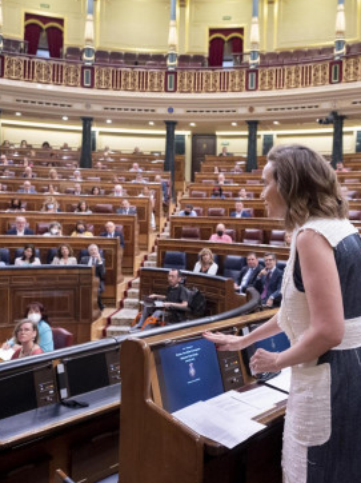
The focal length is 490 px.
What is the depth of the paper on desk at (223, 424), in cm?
133.8
